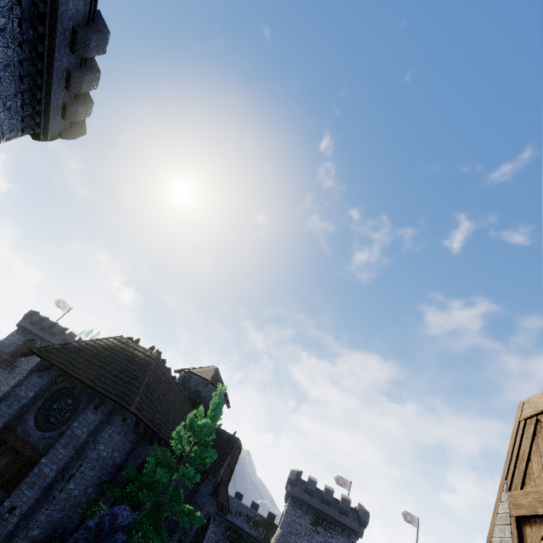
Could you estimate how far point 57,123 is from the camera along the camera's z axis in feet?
58.2

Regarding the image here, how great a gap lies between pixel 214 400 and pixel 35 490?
8239 millimetres

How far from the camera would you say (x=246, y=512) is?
1590 inches

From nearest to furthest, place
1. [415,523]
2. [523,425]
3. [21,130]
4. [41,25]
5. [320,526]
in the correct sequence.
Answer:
[523,425]
[41,25]
[21,130]
[320,526]
[415,523]

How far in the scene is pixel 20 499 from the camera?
10.4m

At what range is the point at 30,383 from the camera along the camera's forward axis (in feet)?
43.9

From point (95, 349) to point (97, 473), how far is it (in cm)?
602

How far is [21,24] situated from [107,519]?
20546 mm

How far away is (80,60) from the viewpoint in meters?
15.0

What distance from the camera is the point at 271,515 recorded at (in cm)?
4331

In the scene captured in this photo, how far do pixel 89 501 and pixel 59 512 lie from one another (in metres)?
1.66

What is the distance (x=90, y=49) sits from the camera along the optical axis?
14117mm

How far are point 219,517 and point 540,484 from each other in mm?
49466

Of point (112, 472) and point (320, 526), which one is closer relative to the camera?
point (112, 472)

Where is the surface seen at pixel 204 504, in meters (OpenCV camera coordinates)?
(-4.76, 16.65, 19.41)

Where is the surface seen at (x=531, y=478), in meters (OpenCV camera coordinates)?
(4.87, 3.87, 5.09)

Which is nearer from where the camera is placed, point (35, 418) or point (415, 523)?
point (35, 418)

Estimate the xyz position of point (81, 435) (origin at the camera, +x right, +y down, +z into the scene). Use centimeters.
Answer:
(-829, 715, 1182)

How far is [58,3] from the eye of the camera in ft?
38.0

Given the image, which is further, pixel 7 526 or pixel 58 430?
pixel 58 430

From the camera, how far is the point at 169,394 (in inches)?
701

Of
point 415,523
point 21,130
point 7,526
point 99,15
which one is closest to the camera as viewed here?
point 7,526

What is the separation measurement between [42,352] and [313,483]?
135 ft
